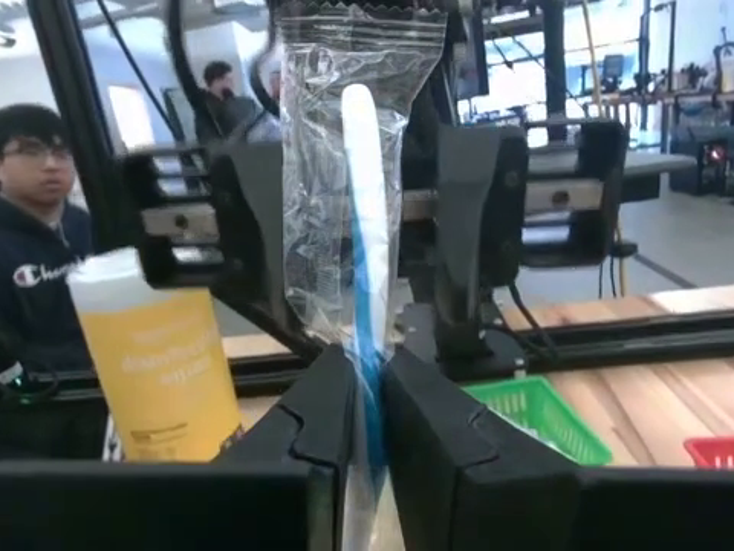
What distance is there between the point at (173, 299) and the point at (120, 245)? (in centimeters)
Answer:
Approximately 18.7 cm.
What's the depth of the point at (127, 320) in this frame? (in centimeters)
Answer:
Approximately 35.9 cm.
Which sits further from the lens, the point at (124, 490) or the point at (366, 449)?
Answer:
The point at (366, 449).
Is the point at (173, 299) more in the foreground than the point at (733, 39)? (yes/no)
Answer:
Yes.
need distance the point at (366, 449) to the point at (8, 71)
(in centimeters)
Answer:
Approximately 409.6 cm.
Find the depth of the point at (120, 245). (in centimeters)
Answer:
Approximately 51.0 cm.
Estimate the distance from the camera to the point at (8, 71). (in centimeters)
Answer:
Approximately 310.9 cm.
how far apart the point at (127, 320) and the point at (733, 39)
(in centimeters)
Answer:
Approximately 514.3 cm.
